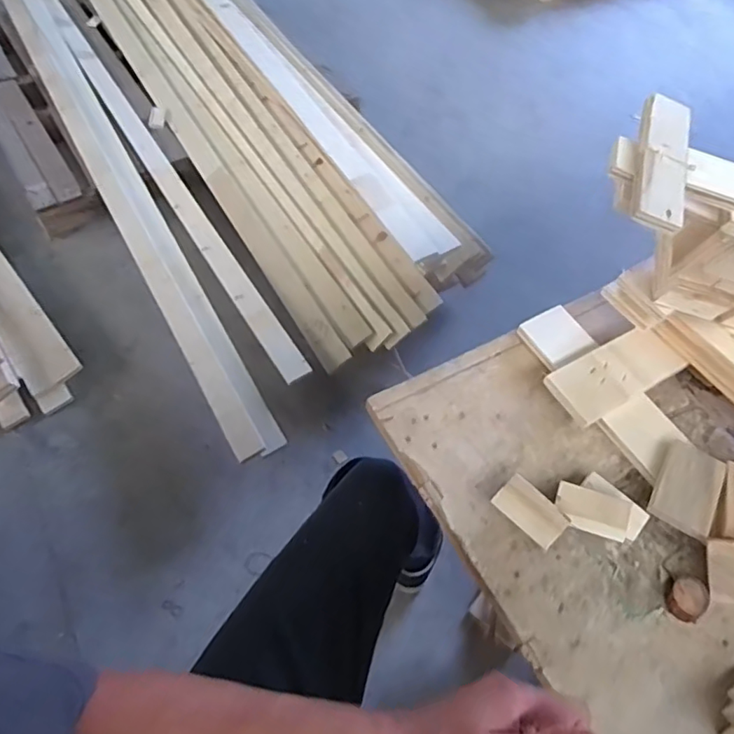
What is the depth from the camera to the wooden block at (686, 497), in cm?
58.3
